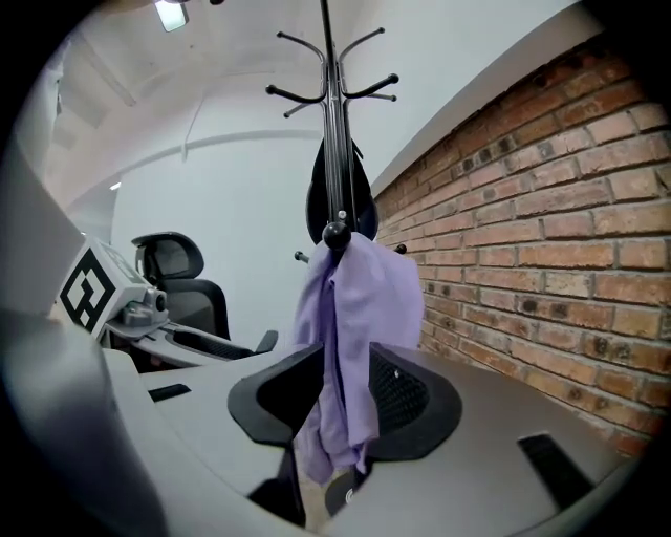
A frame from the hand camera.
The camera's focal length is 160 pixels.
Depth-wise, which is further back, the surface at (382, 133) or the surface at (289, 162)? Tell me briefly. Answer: I think the surface at (289, 162).
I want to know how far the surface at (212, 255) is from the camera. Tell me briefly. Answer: 96.5 cm.
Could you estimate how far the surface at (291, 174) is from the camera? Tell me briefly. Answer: Maybe 109.5 cm.
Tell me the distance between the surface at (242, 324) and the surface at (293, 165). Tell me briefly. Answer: I get 127.4 cm.
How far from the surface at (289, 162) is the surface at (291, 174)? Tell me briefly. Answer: Roughly 12.1 cm.
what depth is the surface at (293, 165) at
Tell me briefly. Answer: Its depth is about 109.5 cm.
